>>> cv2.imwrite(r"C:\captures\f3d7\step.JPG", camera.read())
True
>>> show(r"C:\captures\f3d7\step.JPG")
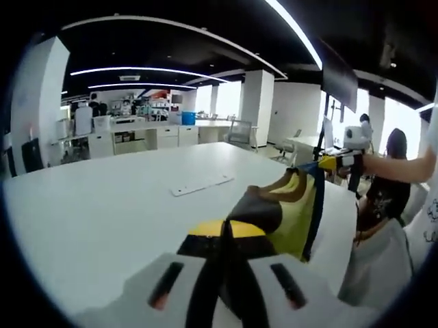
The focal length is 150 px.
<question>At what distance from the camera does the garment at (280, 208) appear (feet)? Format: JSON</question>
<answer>{"result_ft": 0.5}</answer>
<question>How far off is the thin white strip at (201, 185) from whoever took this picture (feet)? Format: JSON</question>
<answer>{"result_ft": 1.9}</answer>
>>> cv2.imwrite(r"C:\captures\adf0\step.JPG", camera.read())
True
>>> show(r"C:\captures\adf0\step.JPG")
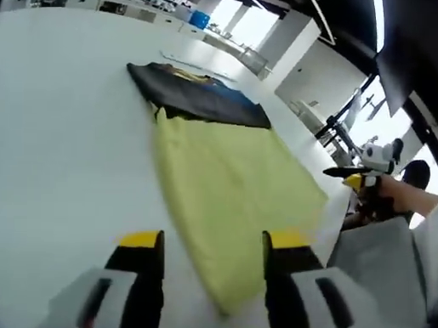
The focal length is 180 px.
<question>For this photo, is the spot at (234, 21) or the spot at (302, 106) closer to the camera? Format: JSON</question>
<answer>{"result": "spot at (302, 106)"}</answer>
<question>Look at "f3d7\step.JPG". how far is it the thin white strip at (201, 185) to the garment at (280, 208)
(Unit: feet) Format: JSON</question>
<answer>{"result_ft": 1.6}</answer>
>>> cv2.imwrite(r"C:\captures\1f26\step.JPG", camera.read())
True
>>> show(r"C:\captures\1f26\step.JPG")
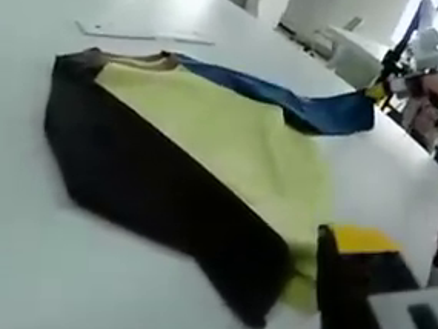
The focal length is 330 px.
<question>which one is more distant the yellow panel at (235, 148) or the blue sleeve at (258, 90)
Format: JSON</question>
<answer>{"result": "blue sleeve"}</answer>
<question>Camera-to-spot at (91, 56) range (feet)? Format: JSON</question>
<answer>{"result_ft": 1.2}</answer>
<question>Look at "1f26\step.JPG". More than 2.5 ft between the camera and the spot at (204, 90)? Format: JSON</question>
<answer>{"result": false}</answer>
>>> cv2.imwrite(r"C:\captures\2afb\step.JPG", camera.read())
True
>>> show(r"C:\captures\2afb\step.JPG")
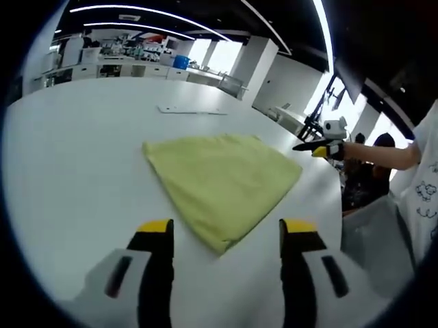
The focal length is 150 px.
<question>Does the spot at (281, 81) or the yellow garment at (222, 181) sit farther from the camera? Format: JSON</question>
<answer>{"result": "spot at (281, 81)"}</answer>
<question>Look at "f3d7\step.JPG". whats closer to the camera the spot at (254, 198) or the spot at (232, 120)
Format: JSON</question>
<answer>{"result": "spot at (254, 198)"}</answer>
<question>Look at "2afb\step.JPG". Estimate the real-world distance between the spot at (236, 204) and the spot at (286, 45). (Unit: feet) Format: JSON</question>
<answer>{"result_ft": 17.3}</answer>
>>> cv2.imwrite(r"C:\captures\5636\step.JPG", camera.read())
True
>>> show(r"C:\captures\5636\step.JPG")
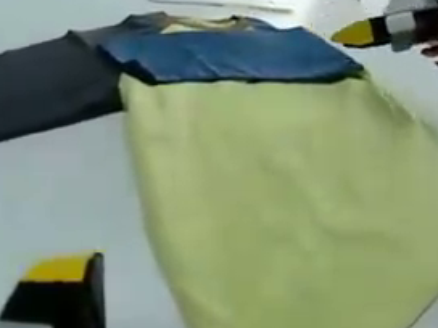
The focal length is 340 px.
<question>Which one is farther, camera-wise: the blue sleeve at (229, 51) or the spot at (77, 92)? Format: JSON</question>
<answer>{"result": "blue sleeve at (229, 51)"}</answer>
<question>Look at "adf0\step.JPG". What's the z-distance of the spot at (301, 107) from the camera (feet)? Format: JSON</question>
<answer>{"result_ft": 7.5}</answer>
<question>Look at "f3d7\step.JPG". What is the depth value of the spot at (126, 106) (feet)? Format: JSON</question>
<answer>{"result_ft": 14.9}</answer>
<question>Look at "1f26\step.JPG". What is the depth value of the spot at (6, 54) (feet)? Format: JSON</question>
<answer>{"result_ft": 1.0}</answer>
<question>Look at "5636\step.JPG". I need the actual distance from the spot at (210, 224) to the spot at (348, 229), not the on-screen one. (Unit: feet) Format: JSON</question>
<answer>{"result_ft": 0.3}</answer>
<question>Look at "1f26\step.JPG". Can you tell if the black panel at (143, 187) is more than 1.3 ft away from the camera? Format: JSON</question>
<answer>{"result": false}</answer>
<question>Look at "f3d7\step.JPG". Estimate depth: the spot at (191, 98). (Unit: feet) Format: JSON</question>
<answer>{"result_ft": 19.7}</answer>
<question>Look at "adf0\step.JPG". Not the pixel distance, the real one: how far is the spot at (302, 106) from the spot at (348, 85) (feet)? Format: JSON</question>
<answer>{"result_ft": 9.9}</answer>
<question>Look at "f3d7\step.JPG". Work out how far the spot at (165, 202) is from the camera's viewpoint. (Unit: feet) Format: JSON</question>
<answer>{"result_ft": 1.4}</answer>
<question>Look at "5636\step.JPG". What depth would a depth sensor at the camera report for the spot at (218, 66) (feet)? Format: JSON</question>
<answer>{"result_ft": 1.1}</answer>
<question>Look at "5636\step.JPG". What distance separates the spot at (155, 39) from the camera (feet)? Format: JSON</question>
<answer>{"result_ft": 1.1}</answer>
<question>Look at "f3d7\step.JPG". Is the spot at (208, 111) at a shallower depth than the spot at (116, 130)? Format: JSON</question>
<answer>{"result": false}</answer>
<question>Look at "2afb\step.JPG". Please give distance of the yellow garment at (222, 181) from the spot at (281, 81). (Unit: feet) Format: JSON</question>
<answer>{"result_ft": 17.9}</answer>
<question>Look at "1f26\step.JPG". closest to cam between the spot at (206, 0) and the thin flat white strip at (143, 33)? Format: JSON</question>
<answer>{"result": "thin flat white strip at (143, 33)"}</answer>
